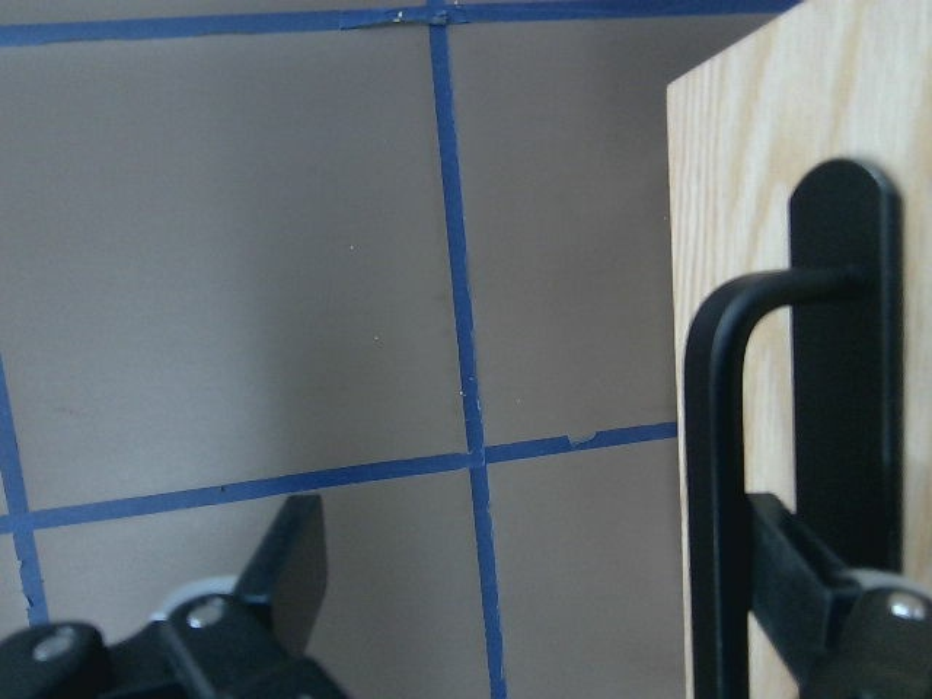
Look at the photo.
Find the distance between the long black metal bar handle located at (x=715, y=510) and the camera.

13.4cm

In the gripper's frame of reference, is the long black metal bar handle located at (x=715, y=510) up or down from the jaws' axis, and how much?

1.1cm up

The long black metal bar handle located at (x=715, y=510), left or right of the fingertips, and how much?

3.6cm right

